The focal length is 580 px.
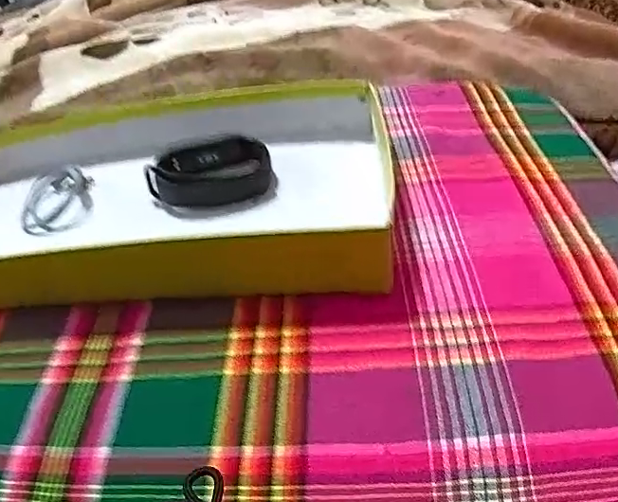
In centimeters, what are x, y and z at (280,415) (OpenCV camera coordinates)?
(-0.9, 5.5, 19.1)

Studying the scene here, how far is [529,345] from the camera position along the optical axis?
0.208m

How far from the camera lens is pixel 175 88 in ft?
2.095

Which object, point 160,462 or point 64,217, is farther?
point 64,217

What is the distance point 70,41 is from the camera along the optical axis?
0.898 m

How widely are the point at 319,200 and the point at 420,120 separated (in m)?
0.116

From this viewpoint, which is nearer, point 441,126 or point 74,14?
point 441,126

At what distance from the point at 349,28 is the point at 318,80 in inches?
6.30

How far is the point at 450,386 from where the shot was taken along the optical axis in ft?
0.644

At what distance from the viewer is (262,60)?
67.2 cm

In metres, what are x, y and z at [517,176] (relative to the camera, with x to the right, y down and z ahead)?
(0.114, -0.045, 0.306)

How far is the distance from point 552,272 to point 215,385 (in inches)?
5.96

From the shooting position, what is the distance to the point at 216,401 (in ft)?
0.652

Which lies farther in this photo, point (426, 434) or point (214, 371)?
point (214, 371)

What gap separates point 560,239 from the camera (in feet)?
0.853

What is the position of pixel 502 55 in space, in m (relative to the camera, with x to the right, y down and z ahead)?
(0.221, -0.227, 0.610)

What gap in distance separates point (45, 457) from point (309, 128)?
0.240 meters

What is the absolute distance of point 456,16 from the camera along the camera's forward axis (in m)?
0.788

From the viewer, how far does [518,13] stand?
771mm

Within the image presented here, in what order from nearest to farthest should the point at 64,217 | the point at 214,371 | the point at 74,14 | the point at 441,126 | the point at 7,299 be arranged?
the point at 214,371, the point at 7,299, the point at 64,217, the point at 441,126, the point at 74,14

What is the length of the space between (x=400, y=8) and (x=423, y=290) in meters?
0.727

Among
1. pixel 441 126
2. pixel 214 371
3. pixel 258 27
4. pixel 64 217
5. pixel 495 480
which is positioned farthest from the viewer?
pixel 258 27
